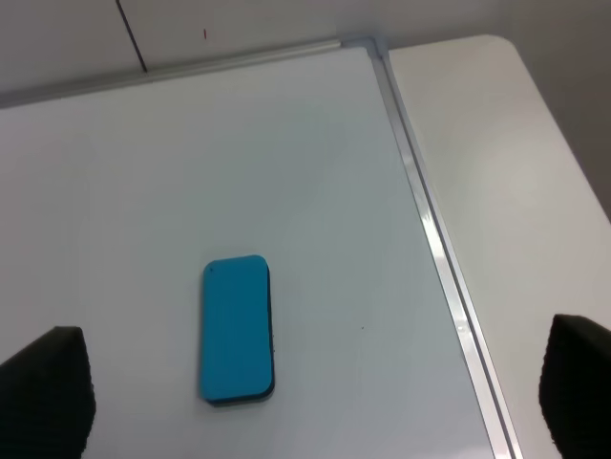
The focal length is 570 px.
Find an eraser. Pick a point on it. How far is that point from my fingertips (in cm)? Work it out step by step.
Where the fingertips would meet: pixel (325, 380), depth: about 12.0 cm
Eraser: pixel (237, 328), depth: about 41.3 cm
Ahead = object depth - fingertip depth = 41.3 - 12.0 = 29.3 cm
Right of the fingertips: about -5.2 cm
Down from the fingertips: about 3.8 cm
Distance = sqrt(ahead^2 + right^2 + down^2) = sqrt(29.3^2 + (-5.2)^2 + 3.8^2) = 30.0 cm
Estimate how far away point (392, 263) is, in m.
0.441
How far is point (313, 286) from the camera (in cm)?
43.8
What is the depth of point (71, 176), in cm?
55.2
